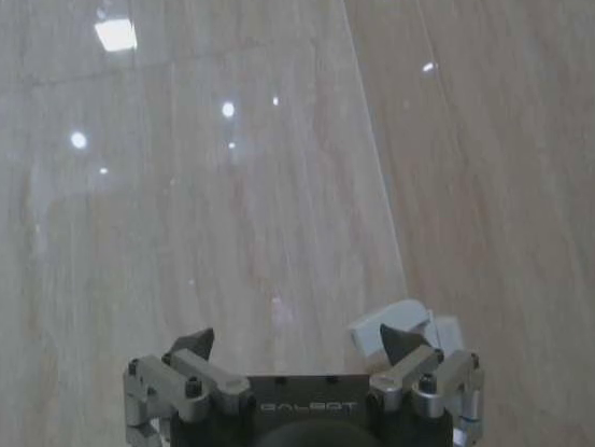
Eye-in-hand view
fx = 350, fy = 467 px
<question>Which is farther away in this picture, pixel <110, 88> or pixel <555, 184>?
a. pixel <555, 184>
b. pixel <110, 88></question>
<answer>b</answer>
<question>Which of pixel <484, 213> and pixel <107, 237> is at the front, depth-wise?
a. pixel <484, 213>
b. pixel <107, 237></question>
<answer>a</answer>
<question>What's the spatial distance between pixel <138, 74> and pixel <87, 145>?
a. 3 inches
b. 6 inches</question>
<answer>b</answer>
<question>Tell me the distance between pixel <484, 213> and pixel <107, 237>.
a. 18 inches
b. 12 inches
c. 25 inches</question>
<answer>c</answer>
<question>Camera-to-pixel <296, 318> range?
a. 9 inches
b. 6 inches
c. 25 inches
d. 15 inches</question>
<answer>c</answer>
<question>Tell me the distance between pixel <110, 88> and pixel <296, 318>.
a. 21 inches
b. 11 inches</question>
<answer>a</answer>
<question>Looking at this photo, what's the depth of pixel <87, 145>?
a. 59 inches
b. 128 inches
c. 27 inches
d. 12 inches</question>
<answer>c</answer>
